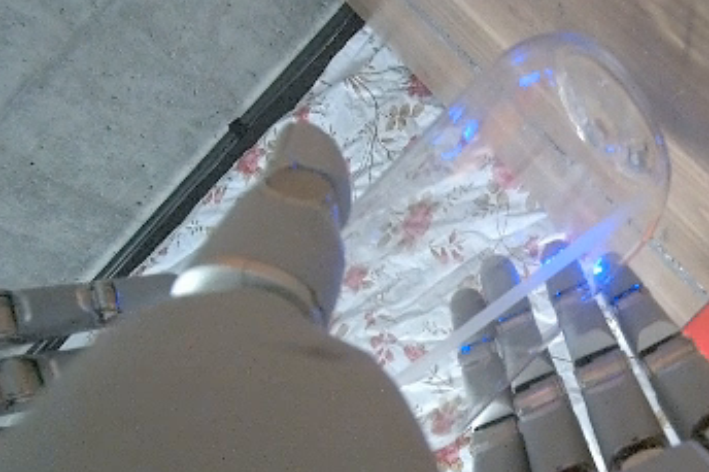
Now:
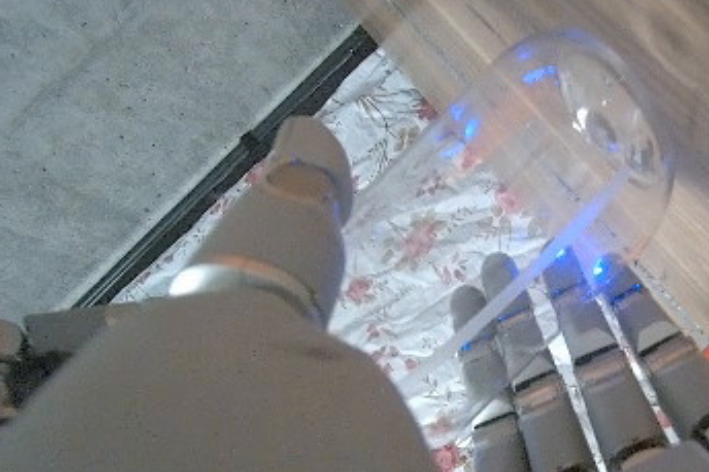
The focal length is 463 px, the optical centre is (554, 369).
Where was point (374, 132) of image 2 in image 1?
[364, 113]
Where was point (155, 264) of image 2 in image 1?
[150, 258]
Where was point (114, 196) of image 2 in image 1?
[105, 190]
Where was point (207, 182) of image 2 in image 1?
[198, 172]
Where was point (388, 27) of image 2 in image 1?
[376, 2]
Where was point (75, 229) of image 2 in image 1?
[68, 225]
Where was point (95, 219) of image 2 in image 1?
[88, 214]
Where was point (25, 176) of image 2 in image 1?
[14, 172]
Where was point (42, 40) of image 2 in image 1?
[20, 28]
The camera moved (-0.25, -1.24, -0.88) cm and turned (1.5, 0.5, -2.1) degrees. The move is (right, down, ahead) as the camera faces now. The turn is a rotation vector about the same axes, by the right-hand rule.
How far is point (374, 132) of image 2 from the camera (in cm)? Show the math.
In image 1: (364, 113)
Lens distortion: small, but non-square pixels can throw off triangulation
Depth by eye ≈ 73.2 cm
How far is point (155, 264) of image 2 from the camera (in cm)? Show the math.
In image 1: (150, 258)
Lens distortion: small, but non-square pixels can throw off triangulation
Depth by eye ≈ 80.5 cm
